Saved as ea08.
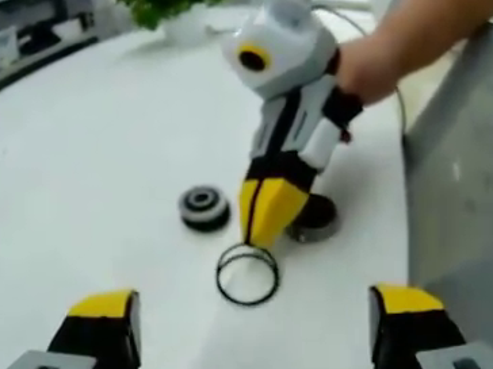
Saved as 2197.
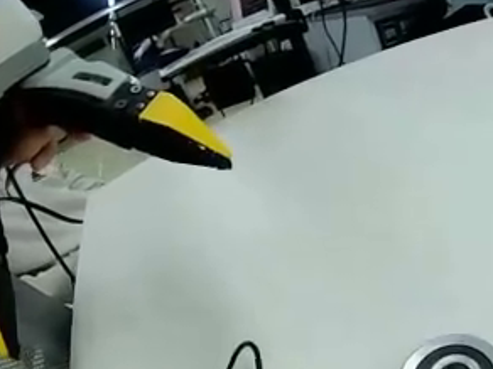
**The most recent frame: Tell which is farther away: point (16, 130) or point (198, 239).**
Point (198, 239).

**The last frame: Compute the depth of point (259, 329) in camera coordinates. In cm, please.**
17.1 cm.

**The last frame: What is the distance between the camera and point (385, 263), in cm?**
17.7 cm.

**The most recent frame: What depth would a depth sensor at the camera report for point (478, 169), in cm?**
21.3 cm.

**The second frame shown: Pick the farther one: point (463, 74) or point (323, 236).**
Point (463, 74).

